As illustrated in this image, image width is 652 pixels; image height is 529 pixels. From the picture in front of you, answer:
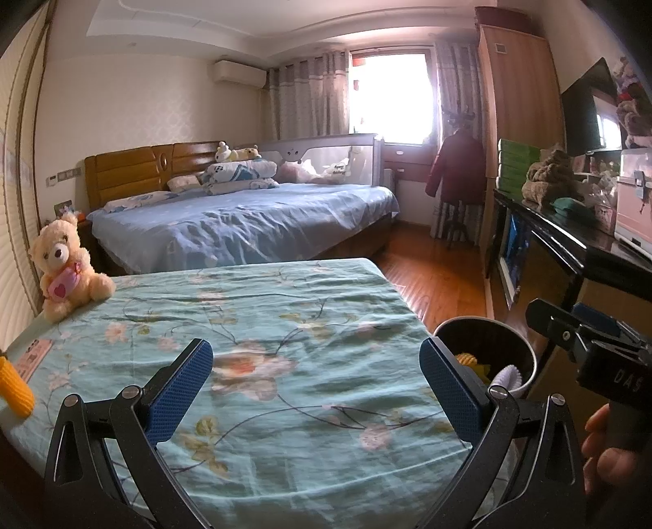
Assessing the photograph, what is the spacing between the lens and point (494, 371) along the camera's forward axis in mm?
371

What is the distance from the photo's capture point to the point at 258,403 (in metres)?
0.229

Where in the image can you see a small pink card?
(35, 358)

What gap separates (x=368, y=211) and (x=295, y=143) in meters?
1.329

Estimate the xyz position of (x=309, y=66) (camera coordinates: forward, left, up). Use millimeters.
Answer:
(2511, 65, 2632)

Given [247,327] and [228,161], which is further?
[228,161]

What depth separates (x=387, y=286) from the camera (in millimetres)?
455

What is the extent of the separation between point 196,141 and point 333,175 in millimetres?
1732

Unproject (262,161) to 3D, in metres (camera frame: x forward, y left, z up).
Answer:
(1.967, 0.435, 0.898)

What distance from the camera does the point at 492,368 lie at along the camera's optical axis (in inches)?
14.98

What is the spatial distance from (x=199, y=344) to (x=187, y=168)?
9.634ft

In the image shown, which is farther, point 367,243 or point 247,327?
point 367,243

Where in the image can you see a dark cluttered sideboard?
(571, 232)

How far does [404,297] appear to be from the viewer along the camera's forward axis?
136.1cm

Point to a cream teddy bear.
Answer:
(65, 269)

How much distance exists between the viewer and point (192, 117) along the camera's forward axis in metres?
2.333

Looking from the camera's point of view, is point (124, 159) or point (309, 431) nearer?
point (309, 431)

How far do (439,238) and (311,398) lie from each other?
2556 mm

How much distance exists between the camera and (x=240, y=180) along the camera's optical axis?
6.126ft

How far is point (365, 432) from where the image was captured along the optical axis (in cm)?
19.5
